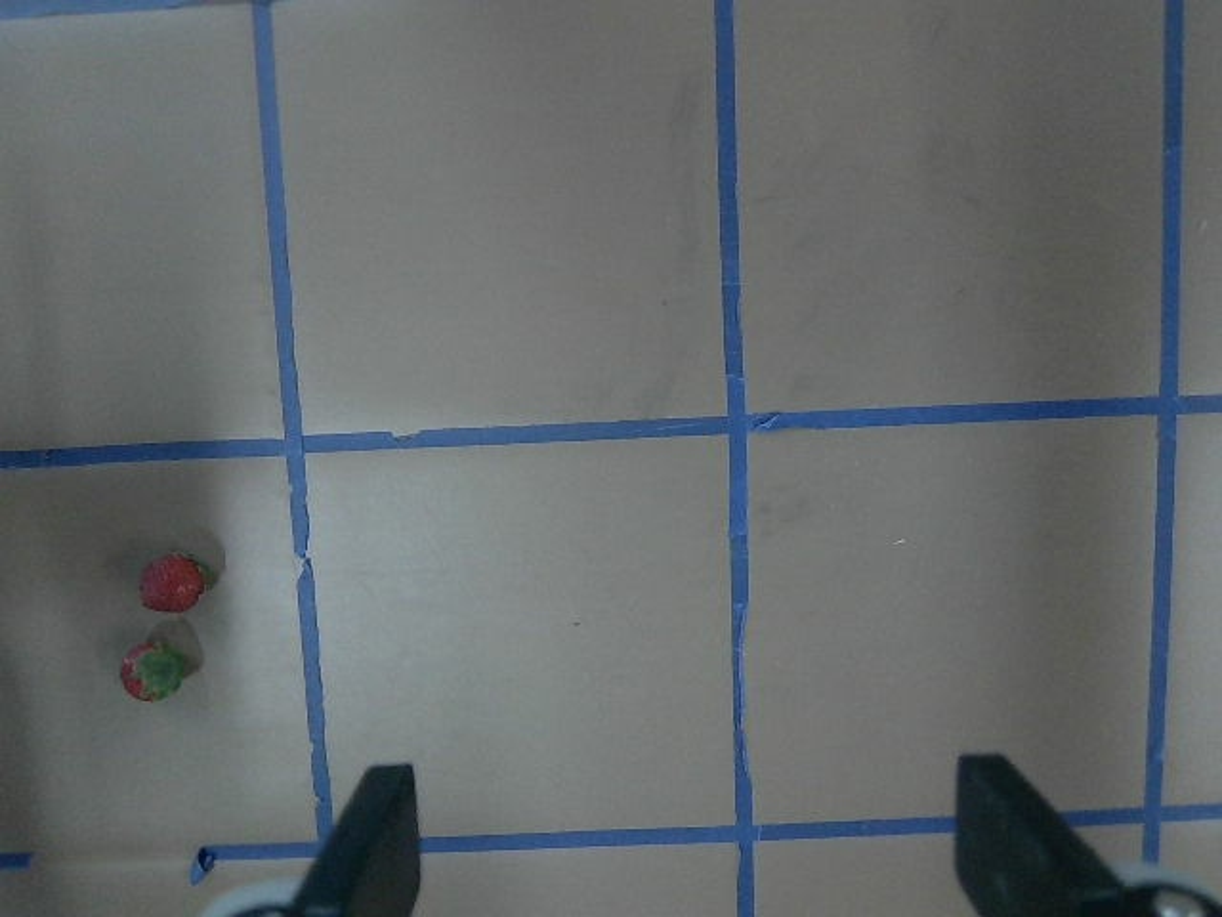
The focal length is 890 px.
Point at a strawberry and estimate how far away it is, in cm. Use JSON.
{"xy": [176, 581], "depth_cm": 46.7}
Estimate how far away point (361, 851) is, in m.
0.118
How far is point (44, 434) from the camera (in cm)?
48.8
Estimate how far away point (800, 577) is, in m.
0.493
